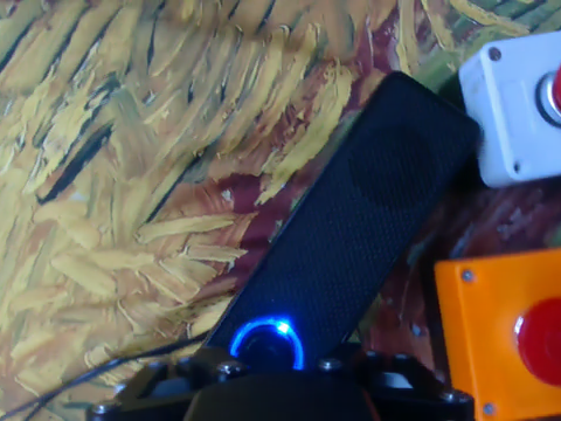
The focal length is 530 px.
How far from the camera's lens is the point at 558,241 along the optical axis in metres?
0.328

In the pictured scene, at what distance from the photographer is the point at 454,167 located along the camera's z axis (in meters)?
0.271

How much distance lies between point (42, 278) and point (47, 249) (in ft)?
0.056

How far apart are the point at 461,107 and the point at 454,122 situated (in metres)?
0.043

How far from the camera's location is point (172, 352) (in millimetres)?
312

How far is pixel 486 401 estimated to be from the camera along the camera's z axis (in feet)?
0.845

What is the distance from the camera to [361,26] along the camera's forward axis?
1.086 ft

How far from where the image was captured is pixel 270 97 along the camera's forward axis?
326mm

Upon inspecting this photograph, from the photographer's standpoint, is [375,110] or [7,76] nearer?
[375,110]

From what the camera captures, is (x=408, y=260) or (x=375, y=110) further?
(x=408, y=260)

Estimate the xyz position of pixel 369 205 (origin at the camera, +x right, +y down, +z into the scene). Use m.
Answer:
(0.046, -0.003, 0.270)

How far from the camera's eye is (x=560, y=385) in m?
0.238

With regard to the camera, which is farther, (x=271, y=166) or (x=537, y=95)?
(x=271, y=166)

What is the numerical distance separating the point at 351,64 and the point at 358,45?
1.4 centimetres

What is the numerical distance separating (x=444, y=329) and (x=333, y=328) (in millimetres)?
67

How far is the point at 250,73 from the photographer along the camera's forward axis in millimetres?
326

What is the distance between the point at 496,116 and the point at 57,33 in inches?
10.13

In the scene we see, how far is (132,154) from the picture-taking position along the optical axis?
12.62 inches

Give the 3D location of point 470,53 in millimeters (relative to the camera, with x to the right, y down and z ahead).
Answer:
(120, -100, 333)

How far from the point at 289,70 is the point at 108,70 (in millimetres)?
110

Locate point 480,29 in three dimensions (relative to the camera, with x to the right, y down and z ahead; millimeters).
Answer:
(128, -115, 334)
